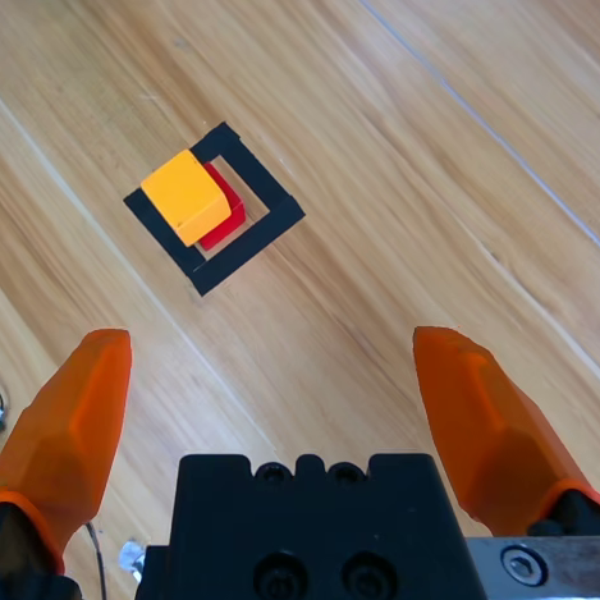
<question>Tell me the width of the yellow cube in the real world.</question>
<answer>The yellow cube: about 3.9 centimeters.</answer>
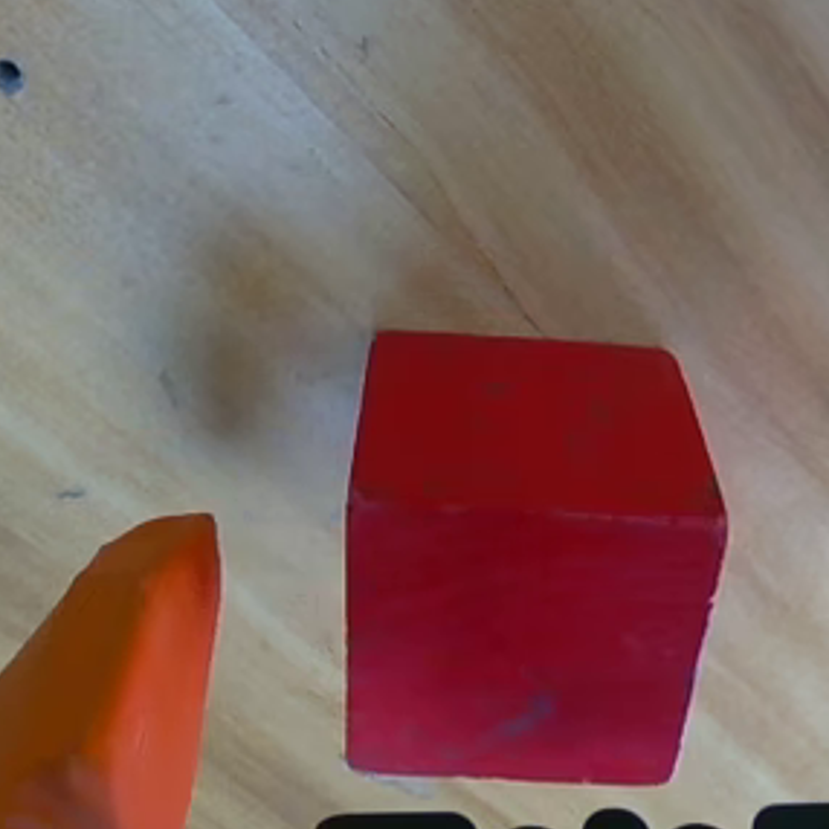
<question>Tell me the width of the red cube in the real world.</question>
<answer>The red cube: about 3.9 centimeters.</answer>
